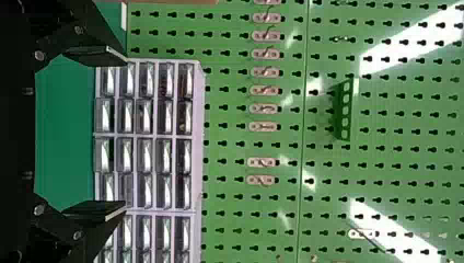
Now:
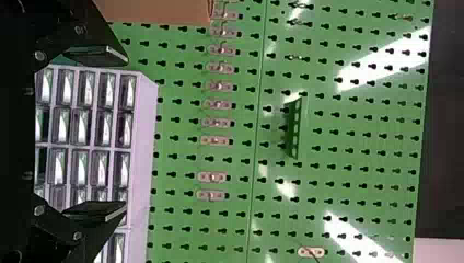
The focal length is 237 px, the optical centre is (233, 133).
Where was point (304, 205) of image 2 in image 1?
[354, 187]
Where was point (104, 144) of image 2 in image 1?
[167, 131]
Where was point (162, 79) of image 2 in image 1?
[209, 68]
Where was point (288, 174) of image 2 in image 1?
[336, 157]
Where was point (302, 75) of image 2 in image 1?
[348, 56]
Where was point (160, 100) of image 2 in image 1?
[207, 88]
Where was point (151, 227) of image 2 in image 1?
[204, 212]
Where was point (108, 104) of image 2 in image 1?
[169, 93]
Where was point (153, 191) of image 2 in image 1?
[205, 178]
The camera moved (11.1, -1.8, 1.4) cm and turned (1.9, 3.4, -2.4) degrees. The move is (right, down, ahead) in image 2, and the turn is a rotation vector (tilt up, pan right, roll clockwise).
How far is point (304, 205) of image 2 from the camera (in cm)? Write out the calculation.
In image 1: (354, 187)
Lens distortion: small
With the camera's turn undone = (354, 187) rotated by (-1.9, -3.4, 2.4) degrees = (335, 198)
Disparity in x = 335 - 304 = 31 px
Pixels from centre = 335 - 233 = 102 px
Depth = (focal length × move right - pixels from centre × move ahead) / disparity = (237 × 11.1 - 102 × 1.4) / 31 = (2630.7 - 142.8) / 31 = 2487.9 / 31 = 80.3 cm
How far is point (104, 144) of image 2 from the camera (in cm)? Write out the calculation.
In image 1: (167, 131)
Lens distortion: small
With the camera's turn undone = (167, 131) rotated by (-1.9, -3.4, 2.4) degrees = (152, 136)
Disparity in x = 152 - 104 = 48 px
Pixels from centre = 152 - 233 = -81 px
Depth = (focal length × move right - pixels from centre × move ahead) / disparity = (237 × 11.1 - (-81) × 1.4) / 48 = (2630.7 - (-113.4)) / 48 = 2744.1 / 48 = 57.2 cm
